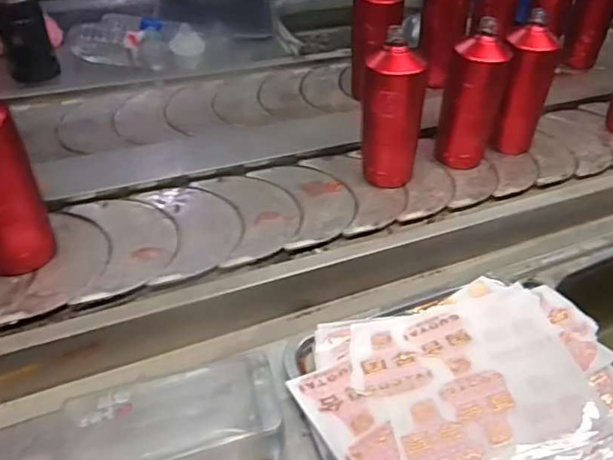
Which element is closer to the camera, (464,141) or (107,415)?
(107,415)

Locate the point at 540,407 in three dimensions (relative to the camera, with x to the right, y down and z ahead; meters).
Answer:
(0.228, 0.171, 0.504)

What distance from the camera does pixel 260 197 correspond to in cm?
73.6

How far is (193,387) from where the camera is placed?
510 mm

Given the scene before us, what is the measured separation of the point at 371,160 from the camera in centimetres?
73.6

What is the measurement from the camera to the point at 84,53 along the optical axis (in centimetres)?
109.3

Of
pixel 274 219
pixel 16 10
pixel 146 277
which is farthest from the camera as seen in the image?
pixel 16 10

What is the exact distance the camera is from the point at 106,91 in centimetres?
96.0

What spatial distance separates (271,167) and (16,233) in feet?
1.04

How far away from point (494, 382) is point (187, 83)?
722 millimetres

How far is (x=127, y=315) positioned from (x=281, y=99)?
0.49 m

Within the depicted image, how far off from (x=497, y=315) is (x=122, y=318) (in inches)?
15.56

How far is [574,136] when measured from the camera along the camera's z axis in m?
0.84

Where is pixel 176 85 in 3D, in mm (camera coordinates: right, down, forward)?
(-215, -252, 977)

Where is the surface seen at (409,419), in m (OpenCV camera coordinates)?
(0.099, 0.175, 0.505)

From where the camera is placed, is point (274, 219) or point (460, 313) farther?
point (274, 219)

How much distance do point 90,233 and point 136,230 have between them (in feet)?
0.17

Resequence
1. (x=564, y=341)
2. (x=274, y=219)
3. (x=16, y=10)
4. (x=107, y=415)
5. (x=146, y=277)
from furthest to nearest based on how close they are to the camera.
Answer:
(x=16, y=10) > (x=274, y=219) > (x=146, y=277) > (x=564, y=341) > (x=107, y=415)

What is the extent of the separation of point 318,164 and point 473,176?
22.6 cm

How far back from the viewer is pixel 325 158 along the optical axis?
0.81m

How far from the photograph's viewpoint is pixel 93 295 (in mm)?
611

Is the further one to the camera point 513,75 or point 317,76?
point 317,76

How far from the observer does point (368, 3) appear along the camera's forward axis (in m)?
0.83
